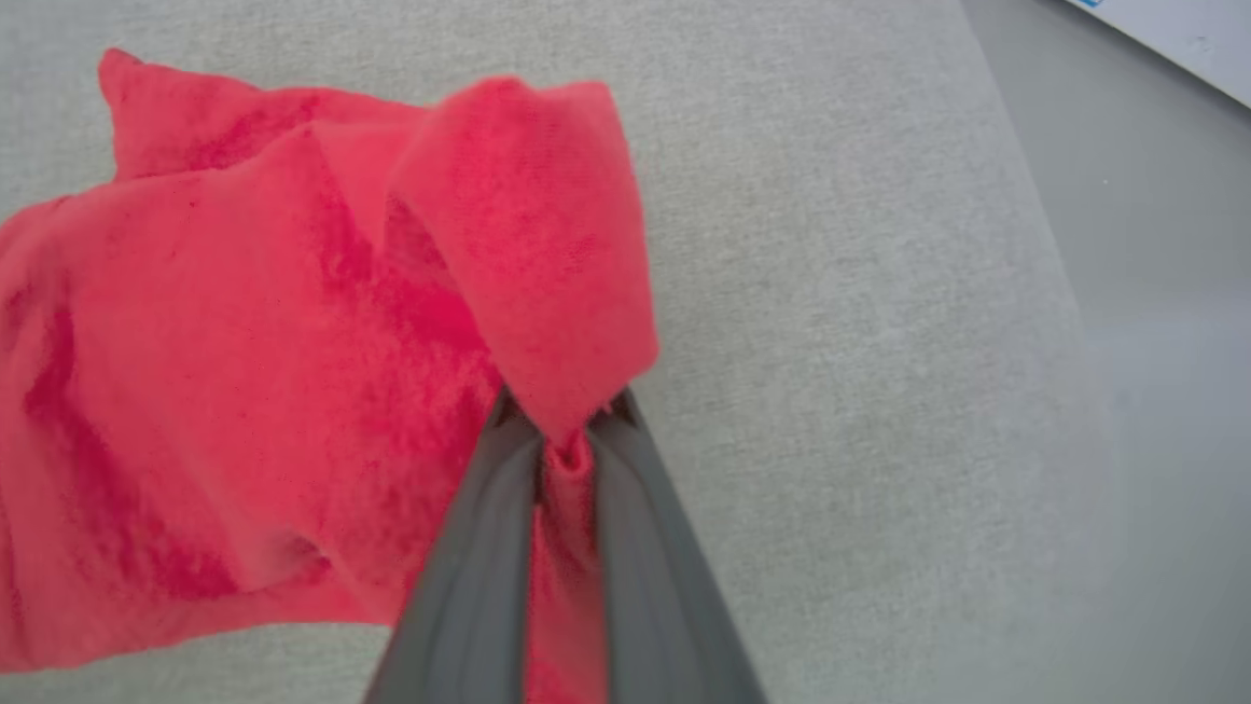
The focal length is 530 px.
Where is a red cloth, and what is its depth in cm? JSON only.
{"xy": [247, 322], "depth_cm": 13.9}
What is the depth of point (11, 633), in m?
0.144
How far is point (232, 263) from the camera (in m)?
0.139
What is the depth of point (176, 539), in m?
0.149
